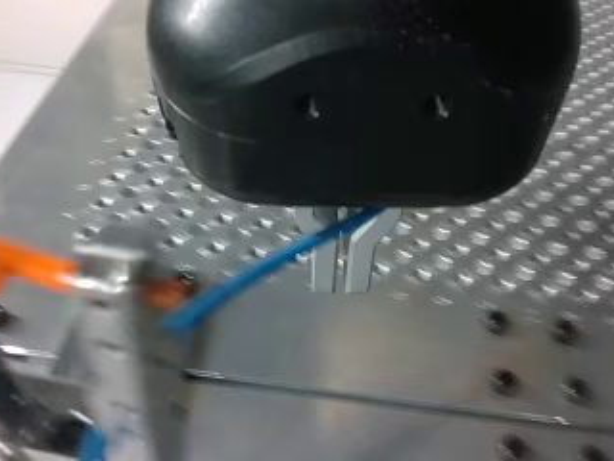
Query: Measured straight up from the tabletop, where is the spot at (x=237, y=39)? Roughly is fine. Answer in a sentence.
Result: The spot at (x=237, y=39) is 0.17 m above the tabletop.
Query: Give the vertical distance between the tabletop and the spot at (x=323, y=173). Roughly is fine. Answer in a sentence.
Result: The spot at (x=323, y=173) is 0.15 m above the tabletop.
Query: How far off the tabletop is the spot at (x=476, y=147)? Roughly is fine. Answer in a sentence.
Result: Measured up from the tabletop, the spot at (x=476, y=147) is at 0.16 m.
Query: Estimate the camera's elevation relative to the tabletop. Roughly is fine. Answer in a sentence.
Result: The lens's height over the tabletop is 0.21 m.
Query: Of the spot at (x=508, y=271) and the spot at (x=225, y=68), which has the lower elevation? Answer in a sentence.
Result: The one that's lower is the spot at (x=508, y=271).
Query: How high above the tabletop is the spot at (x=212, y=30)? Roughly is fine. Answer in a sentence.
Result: The spot at (x=212, y=30) is 0.17 m above the tabletop.
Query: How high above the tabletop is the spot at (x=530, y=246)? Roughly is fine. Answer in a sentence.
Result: Measured up from the tabletop, the spot at (x=530, y=246) is at 0.00 m.
